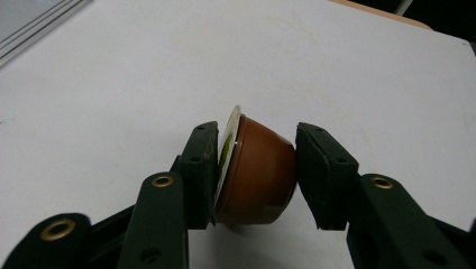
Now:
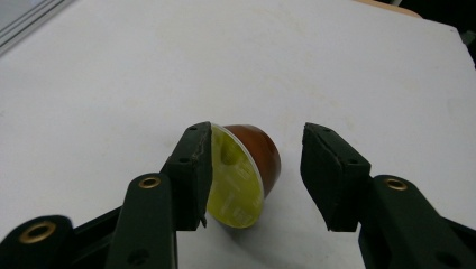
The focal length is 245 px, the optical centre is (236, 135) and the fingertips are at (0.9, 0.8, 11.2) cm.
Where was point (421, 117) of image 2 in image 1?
[435, 130]
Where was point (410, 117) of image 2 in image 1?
[424, 130]
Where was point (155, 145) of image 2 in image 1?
[167, 153]
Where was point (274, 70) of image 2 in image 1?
[288, 79]
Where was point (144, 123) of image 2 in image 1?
[157, 131]
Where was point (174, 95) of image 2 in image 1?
[188, 103]
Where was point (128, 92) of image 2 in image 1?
[141, 99]
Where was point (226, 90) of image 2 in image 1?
[240, 99]
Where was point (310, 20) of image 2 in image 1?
[323, 30]
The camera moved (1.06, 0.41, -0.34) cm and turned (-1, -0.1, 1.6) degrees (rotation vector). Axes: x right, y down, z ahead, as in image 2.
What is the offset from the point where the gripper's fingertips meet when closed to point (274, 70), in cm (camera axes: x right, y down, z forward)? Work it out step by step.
In image 1: (288, 79)
Lens distortion: small
Corrected for the turn = (288, 79) rotated by (1, 0.1, -1.6) degrees = (287, 73)
Disparity in x = 287 - 274 = 13 px
Pixels from centre = 287 - 236 = 51 px
Depth = (focal length · move right - pixels from centre · move ahead) / disparity = (245 · 1.06 - 51 · (-0.34)) / 13 = (259.7 - (-17.34)) / 13 = 277.04 / 13 = 21.3 cm
Right of the camera = (x - centre x) · depth / focal length = (274 - 236) · 21.3 / 245 = 3.3 cm
Down from the camera = (y - centre y) · depth / focal length = (70 - 135) · 21.3 / 245 = -5.7 cm
From the fingertips = (right, down, depth) - fingertips = (3.3, -5.7, 21.3) - (0.9, 0.8, 11.2) = (2.4, -6.5, 10.1) cm
Between the fingers? no
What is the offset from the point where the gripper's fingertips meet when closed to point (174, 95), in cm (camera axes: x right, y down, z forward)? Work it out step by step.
In image 1: (188, 103)
Lens distortion: small
Corrected for the turn = (188, 103) rotated by (1, 0.1, -1.6) degrees = (187, 100)
Disparity in x = 187 - 174 = 13 px
Pixels from centre = 187 - 236 = -49 px
Depth = (focal length · move right - pixels from centre · move ahead) / disparity = (245 · 1.06 - (-49) · (-0.34)) / 13 = (259.7 - 16.66) / 13 = 243.04 / 13 = 18.7 cm
Right of the camera = (x - centre x) · depth / focal length = (174 - 236) · 18.7 / 245 = -4.7 cm
Down from the camera = (y - centre y) · depth / focal length = (95 - 135) · 18.7 / 245 = -3.1 cm
From the fingertips = (right, down, depth) - fingertips = (-4.7, -3.1, 18.7) - (0.9, 0.8, 11.2) = (-5.6, -3.9, 7.5) cm
Between the fingers? no
